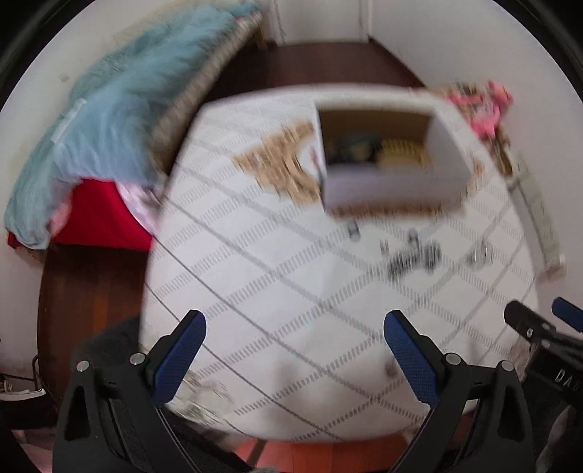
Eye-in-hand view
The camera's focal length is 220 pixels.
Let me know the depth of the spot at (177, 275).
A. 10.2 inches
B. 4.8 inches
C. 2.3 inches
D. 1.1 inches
A
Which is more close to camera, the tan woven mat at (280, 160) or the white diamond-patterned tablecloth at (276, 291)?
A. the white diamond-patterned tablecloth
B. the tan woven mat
A
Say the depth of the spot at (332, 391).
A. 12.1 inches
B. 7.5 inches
B
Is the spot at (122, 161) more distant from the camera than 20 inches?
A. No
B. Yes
A
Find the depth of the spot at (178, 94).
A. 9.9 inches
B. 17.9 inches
B
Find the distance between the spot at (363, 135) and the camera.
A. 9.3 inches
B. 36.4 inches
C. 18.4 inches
A
